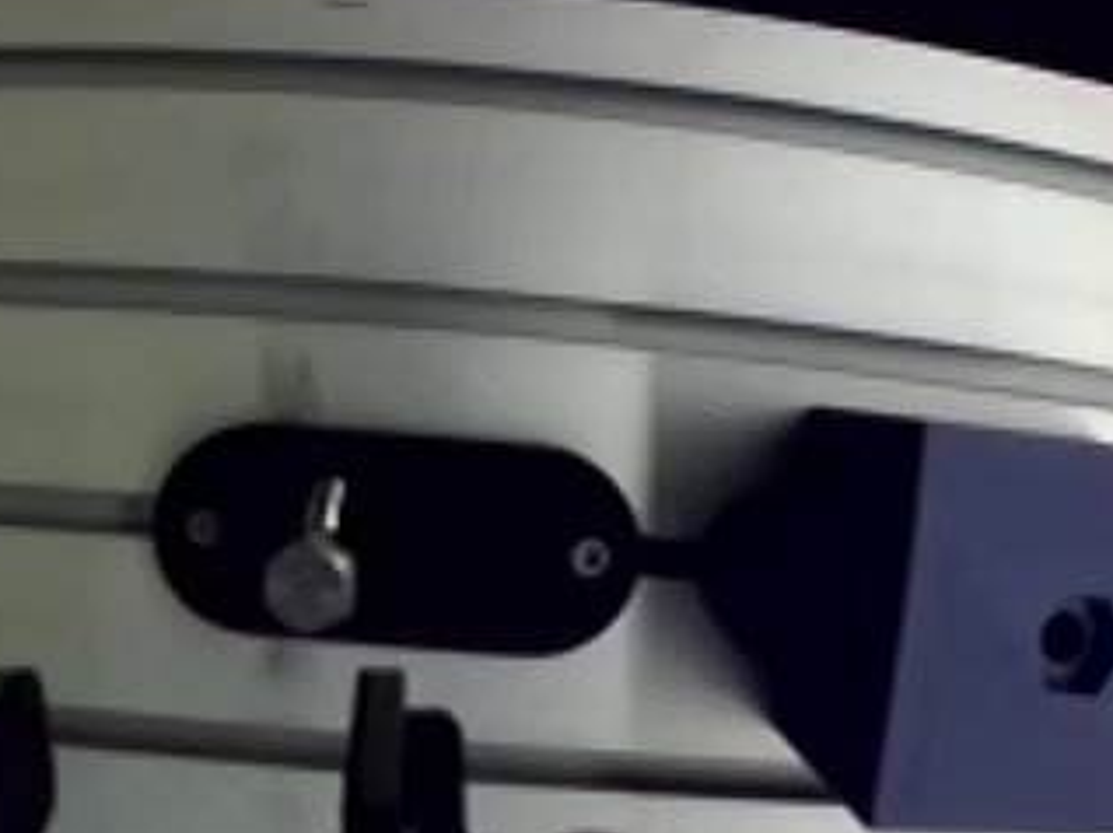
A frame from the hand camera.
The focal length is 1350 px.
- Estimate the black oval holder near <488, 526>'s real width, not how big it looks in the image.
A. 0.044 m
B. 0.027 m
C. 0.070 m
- A. 0.044 m
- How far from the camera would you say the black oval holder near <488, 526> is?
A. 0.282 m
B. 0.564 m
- A. 0.282 m
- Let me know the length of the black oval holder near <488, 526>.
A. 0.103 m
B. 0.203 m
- A. 0.103 m
